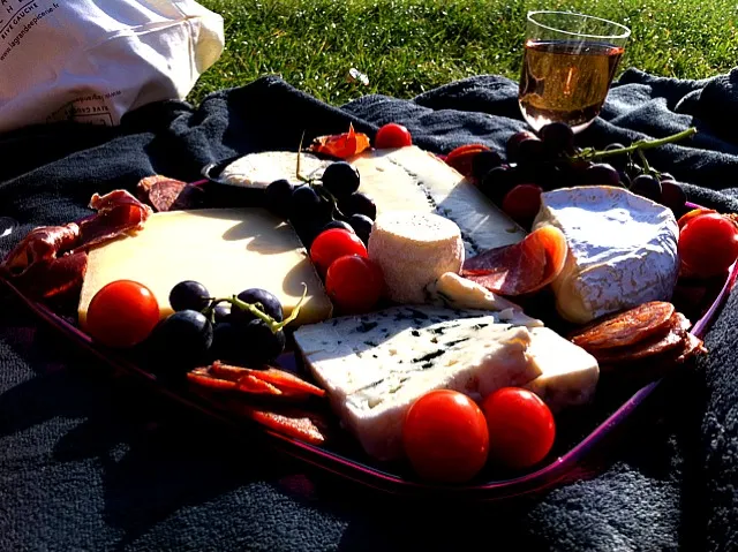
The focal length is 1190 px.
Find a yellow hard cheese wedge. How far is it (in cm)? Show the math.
Position in the image: (212, 259)
Opposite edges: (90, 252), (311, 264)
Size in the image = sqrt((311 - 90)**2 + (264 - 252)**2) = 221 px
True size ~ 11.3 cm
Distance = focal length * true size / size in the image = 1190 * 11.3 / 221 = 60.8 cm
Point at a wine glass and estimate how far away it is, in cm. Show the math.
Position in the image: (567, 67)
Opposite edges: (536, 130), (590, 16)
Size in the image = sqrt((590 - 536)**2 + (130 - 16)**2) = 126 px
True size ~ 7.9 cm
Distance = focal length * true size / size in the image = 1190 * 7.9 / 126 = 74.6 cm
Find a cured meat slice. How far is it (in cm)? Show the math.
Position in the image: (520, 263)
Opposite edges: (462, 276), (567, 248)
Size in the image = sqrt((567 - 462)**2 + (276 - 248)**2) = 109 px
True size ~ 5.2 cm
Distance = focal length * true size / size in the image = 1190 * 5.2 / 109 = 56.8 cm
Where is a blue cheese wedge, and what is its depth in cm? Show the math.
Position in the image: (409, 363)
Opposite edges: (315, 377), (529, 345)
Size in the image = sqrt((529 - 315)**2 + (377 - 345)**2) = 216 px
True size ~ 9.4 cm
Distance = focal length * true size / size in the image = 1190 * 9.4 / 216 = 51.8 cm
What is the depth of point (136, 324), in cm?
52.3
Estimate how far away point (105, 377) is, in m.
0.534
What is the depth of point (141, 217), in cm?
63.6
